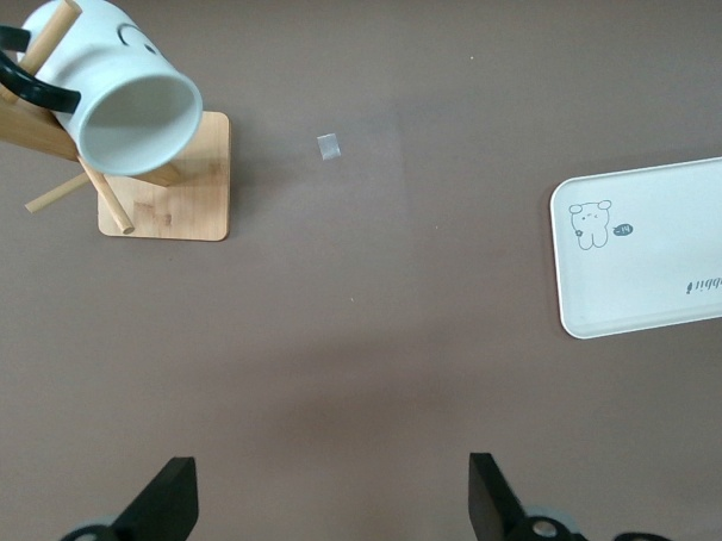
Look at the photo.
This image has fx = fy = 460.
**Question:** In the direction the gripper is pointing, how far off is the cup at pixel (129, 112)?
A: 60.7 cm
B: 30.2 cm
C: 15.0 cm
**Answer:** C

**Question:** Which direction along the image's vertical axis must the gripper shift to point at the cup?
A: down
B: up
**Answer:** B

**Question:** How far must I translate sideways so my jaws align with the cup?
A: left: 14.4 cm
B: right: 14.4 cm
**Answer:** A

